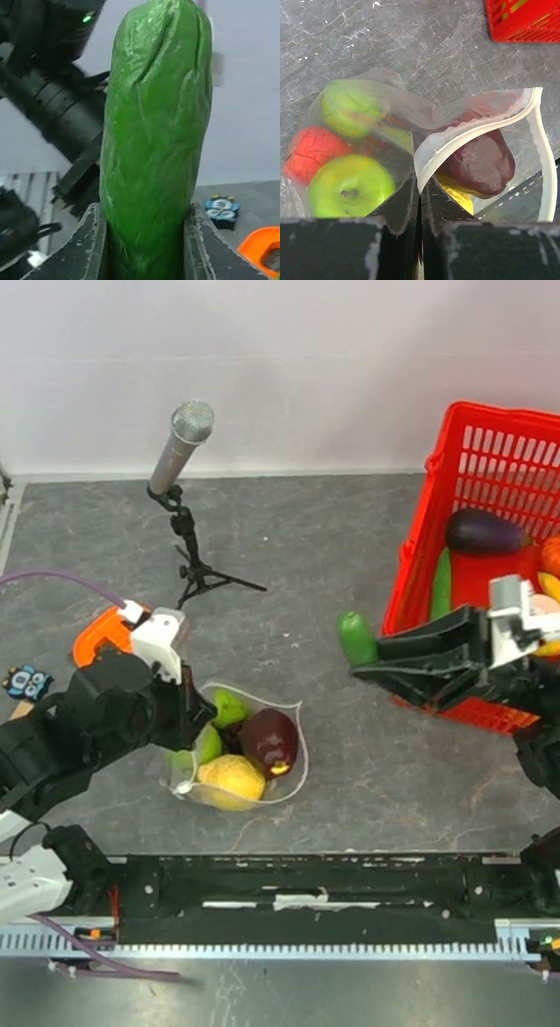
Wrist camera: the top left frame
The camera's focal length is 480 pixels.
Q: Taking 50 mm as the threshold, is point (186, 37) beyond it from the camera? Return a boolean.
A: True
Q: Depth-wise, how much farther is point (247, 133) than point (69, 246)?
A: About 771 mm.
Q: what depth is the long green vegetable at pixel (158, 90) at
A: About 114 mm.
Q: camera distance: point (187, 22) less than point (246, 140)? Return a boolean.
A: True
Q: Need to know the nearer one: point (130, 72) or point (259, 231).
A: Point (130, 72).
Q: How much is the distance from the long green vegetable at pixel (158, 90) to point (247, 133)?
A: About 787 mm.
